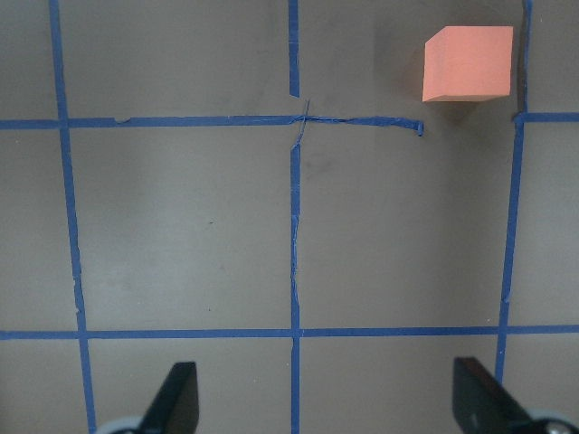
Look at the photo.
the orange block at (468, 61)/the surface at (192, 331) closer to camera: the orange block at (468, 61)
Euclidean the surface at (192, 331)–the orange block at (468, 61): 15.6 inches
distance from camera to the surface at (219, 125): 17.4 inches
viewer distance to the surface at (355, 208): 18.0 inches
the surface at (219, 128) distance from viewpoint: 17.4 inches
